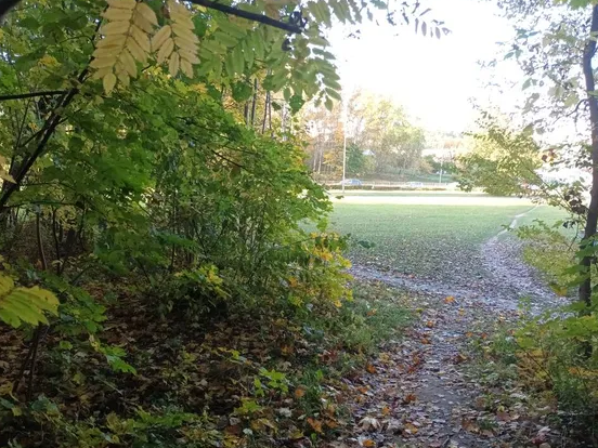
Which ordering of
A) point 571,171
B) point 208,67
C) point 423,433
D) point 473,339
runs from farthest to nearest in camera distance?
1. point 473,339
2. point 571,171
3. point 423,433
4. point 208,67

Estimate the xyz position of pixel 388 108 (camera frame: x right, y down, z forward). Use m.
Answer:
(11.04, -14.25, 57.74)

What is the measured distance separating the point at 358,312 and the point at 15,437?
226 inches

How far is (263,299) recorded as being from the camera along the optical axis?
21.0 feet

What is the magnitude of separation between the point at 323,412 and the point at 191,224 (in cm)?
300

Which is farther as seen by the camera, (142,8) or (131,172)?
(131,172)

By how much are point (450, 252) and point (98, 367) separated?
14.6m

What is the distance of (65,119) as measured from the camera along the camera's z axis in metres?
2.32

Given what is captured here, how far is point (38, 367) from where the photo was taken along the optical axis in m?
4.20

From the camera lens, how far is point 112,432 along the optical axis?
3.38 m

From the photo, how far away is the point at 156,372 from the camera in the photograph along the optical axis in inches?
180

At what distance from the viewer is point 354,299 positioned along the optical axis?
8.93 meters

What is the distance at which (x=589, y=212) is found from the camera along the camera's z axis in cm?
571

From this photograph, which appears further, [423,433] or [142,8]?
[423,433]

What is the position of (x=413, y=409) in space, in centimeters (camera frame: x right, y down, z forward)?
(120, 195, 488)

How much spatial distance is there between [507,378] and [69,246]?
193 inches

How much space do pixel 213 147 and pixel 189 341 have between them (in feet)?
9.40

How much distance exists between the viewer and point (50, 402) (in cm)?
353

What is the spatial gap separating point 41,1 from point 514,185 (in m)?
5.47

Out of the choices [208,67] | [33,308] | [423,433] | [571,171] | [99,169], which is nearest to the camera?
[33,308]

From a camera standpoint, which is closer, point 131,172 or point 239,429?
point 131,172

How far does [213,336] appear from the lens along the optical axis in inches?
222

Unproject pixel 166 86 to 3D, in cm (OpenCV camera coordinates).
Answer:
(-89, -93, 313)
